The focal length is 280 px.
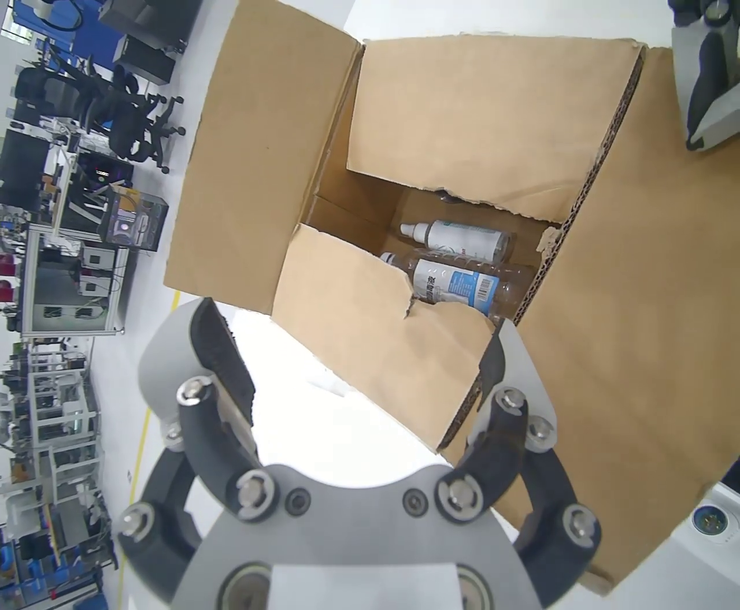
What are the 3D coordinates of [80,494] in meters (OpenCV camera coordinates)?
(-3.736, 2.505, 3.320)

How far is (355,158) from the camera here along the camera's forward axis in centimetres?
29.0

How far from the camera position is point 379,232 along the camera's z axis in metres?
0.394

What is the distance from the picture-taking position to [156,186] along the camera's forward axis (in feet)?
8.608

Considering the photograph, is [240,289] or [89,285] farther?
[89,285]

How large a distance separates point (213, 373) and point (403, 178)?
25.0cm

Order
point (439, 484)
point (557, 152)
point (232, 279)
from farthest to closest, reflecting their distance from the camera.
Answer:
point (232, 279) > point (557, 152) > point (439, 484)

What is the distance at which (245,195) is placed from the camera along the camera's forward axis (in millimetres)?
280

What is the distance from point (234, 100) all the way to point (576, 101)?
275 mm

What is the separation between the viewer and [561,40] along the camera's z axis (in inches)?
6.56

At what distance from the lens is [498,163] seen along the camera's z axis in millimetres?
210

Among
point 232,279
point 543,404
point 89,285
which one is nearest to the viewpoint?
point 543,404

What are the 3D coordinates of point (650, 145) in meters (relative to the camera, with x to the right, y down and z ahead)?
(0.161, -0.089, 0.137)

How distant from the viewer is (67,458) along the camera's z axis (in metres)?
3.307

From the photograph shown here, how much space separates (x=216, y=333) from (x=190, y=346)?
17 mm

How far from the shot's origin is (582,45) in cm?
15.9

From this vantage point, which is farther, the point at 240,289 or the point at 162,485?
the point at 240,289

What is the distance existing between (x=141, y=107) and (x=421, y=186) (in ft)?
10.677

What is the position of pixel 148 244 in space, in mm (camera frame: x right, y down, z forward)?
(-1944, -585, 2469)

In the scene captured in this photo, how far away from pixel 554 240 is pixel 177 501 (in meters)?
0.227

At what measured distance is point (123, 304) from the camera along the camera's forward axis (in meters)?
3.066

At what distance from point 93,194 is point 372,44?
3.375m

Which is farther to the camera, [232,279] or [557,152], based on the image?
[232,279]
